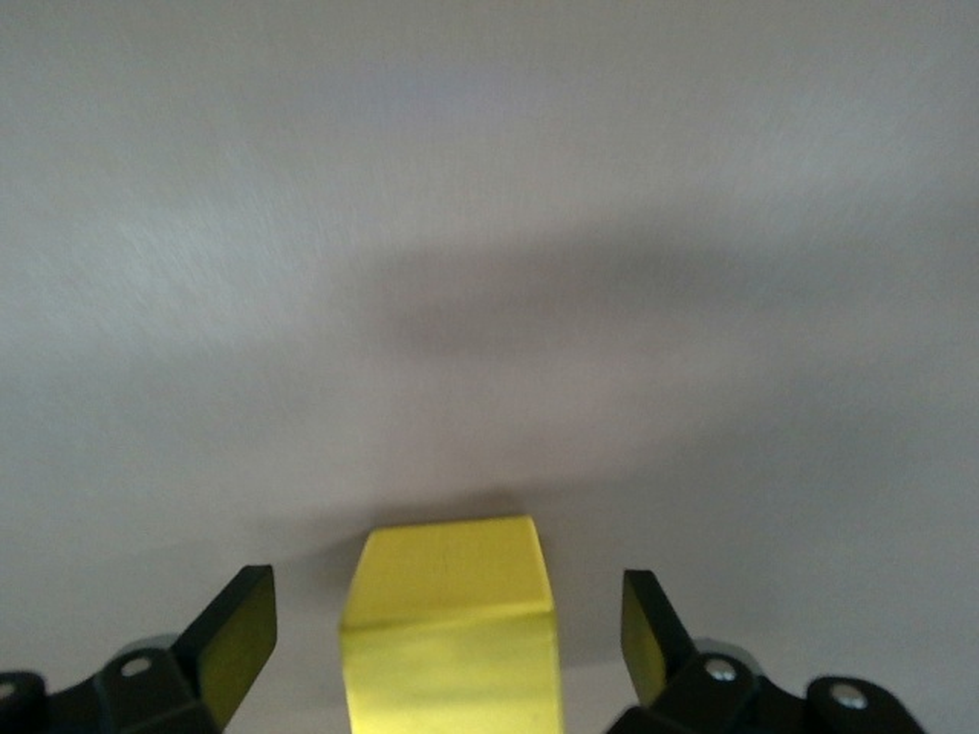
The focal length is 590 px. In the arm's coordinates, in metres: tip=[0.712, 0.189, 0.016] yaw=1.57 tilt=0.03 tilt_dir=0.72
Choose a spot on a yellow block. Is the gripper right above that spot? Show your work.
Yellow block: pixel (452, 627)
Where the gripper would land: (454, 584)
Offset right in the picture: about 0.000 m
Offset up in the picture: about 0.007 m (measured parallel to the ground, though from here the point appears below the landing spot)
Picture right, in the arm's axes = (cos(yaw), sin(yaw)) = (cos(1.57), sin(1.57)) = (0.001, 1.000)
Picture up, in the arm's axes = (-sin(yaw), cos(yaw)) = (-1.000, 0.001)
Move = offset right * picture right + offset up * picture up = 0.000 * (0.001, 1.000) + 0.007 * (-1.000, 0.001) = (-0.007, 0.000) m
New position = tip + move = (0.712, 0.189) + (-0.007, 0.000) = (0.705, 0.189) m
Distance to move = sqrt((-0.007)^2 + 0.000^2) = 0.007 m
Lined up (within 0.02 m)? 0.007 < 0.02, so yes
